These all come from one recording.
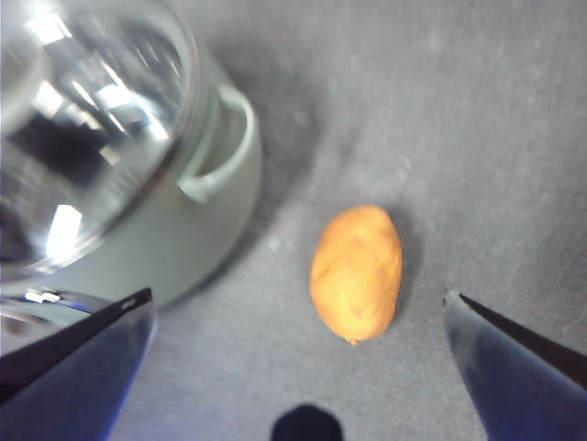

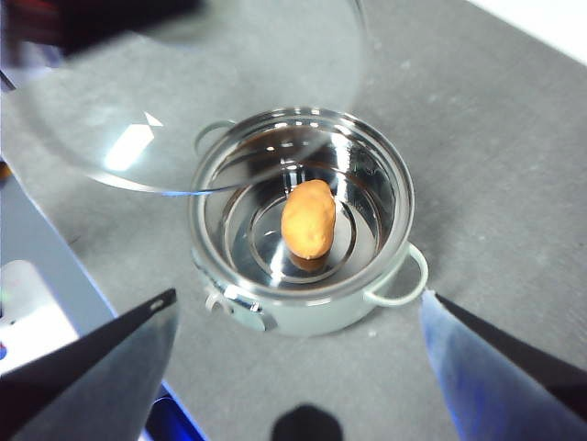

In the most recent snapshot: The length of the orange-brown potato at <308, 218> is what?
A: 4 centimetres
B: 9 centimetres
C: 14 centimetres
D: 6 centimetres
B
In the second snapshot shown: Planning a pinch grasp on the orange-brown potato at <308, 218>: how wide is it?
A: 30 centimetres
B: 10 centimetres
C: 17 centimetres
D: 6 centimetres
D
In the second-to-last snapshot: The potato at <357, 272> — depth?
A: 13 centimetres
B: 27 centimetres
B
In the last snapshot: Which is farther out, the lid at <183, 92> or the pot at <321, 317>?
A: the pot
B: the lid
B
